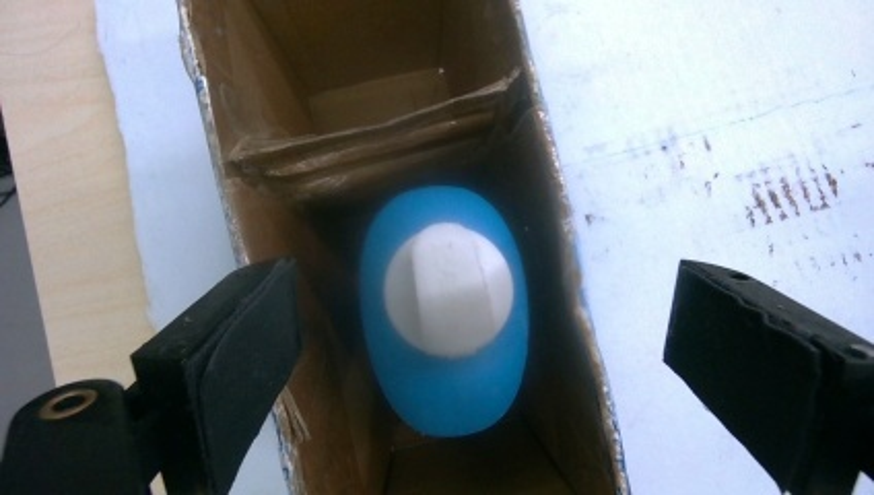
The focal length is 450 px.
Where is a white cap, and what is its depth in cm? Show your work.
Position in the image: (448, 289)
Edges: (402, 337), (493, 246)
Size in pixels = sqrt((493 - 402)^2 + (337 - 246)^2) = 129 px
Physical size: about 3.2 cm
Depth = focal length * physical size / size in pixels = 450 * 3.2 / 129 = 11.2 cm
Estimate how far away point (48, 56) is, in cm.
32.7
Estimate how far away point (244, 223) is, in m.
0.14
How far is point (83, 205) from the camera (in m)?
0.32
